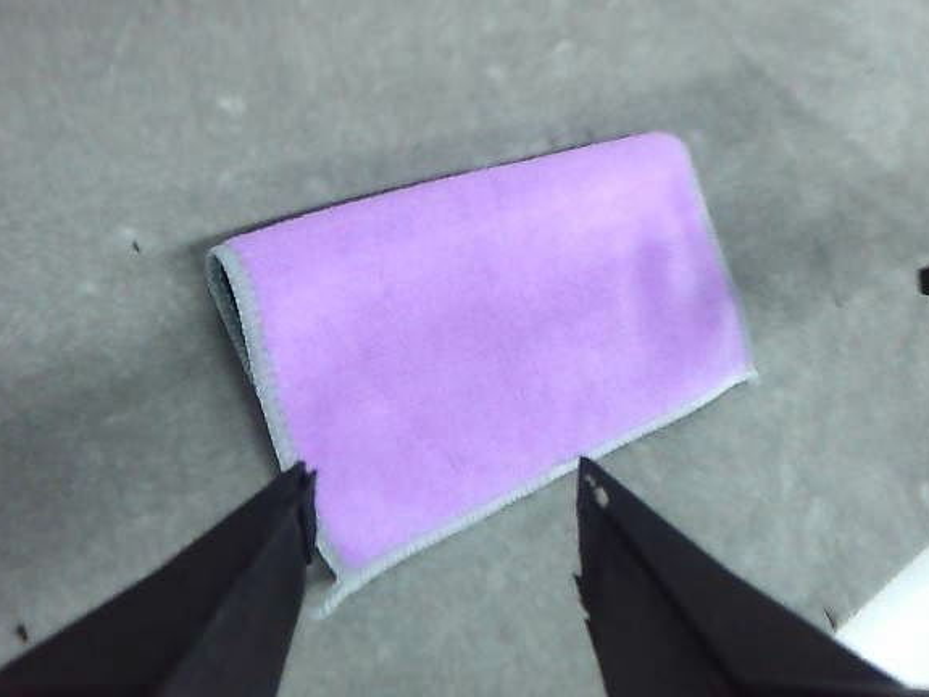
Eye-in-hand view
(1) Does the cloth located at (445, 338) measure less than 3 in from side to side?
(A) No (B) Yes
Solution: A
